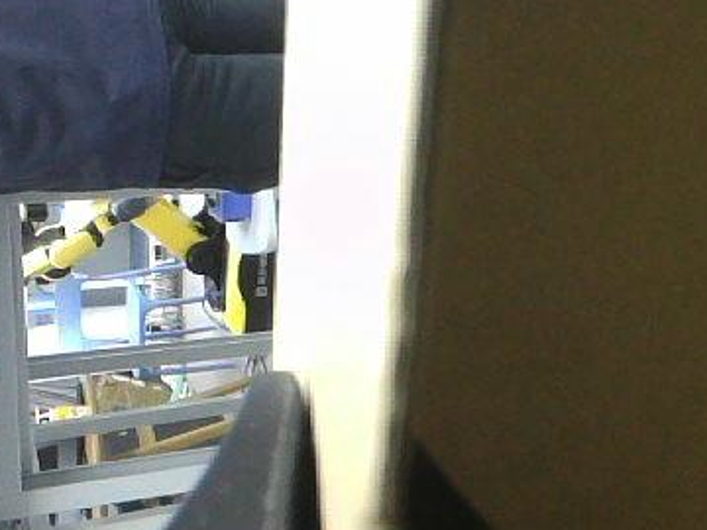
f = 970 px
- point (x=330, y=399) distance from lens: 104 mm.
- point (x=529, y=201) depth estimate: 88 mm.
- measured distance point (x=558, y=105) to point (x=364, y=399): 34 mm.
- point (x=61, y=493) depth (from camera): 2000 mm.
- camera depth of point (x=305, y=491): 99 mm.
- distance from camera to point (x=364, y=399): 97 mm.
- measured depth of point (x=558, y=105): 86 mm.
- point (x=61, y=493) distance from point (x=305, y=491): 2038 mm.
